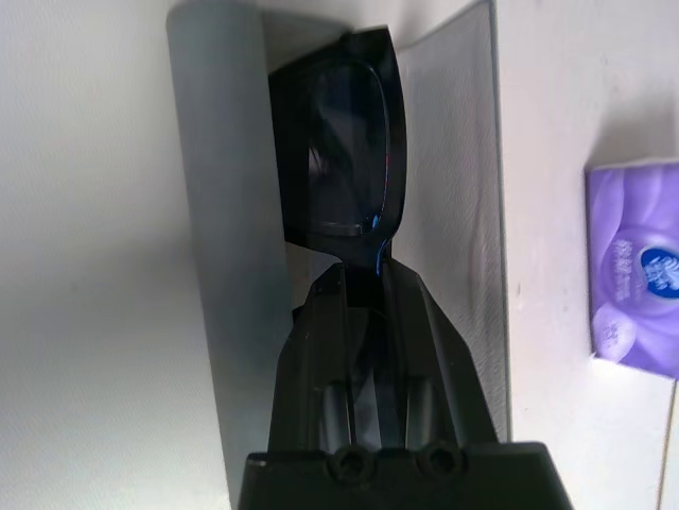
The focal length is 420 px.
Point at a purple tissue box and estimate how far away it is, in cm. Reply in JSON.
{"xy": [632, 199], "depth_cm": 22.3}
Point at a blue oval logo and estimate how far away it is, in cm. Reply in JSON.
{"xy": [659, 262], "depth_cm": 21.7}
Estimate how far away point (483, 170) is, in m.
0.13
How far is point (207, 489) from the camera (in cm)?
14.1
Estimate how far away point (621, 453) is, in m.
0.29
